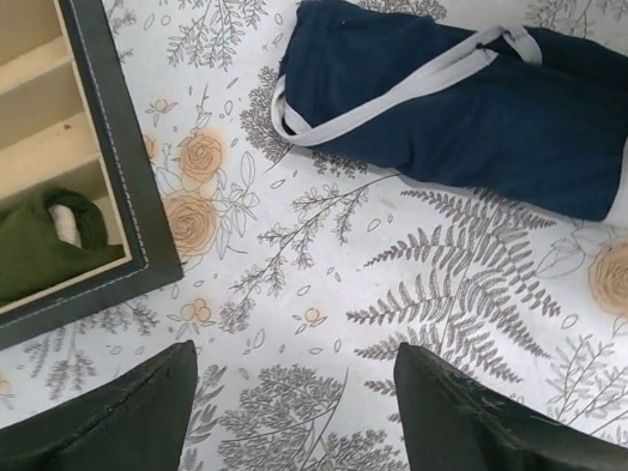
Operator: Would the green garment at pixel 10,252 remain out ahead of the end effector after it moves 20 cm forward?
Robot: nope
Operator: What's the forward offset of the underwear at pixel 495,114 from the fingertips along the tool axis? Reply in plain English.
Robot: About 14.7 cm.
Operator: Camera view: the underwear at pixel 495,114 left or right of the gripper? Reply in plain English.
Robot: Going by the photo, right.
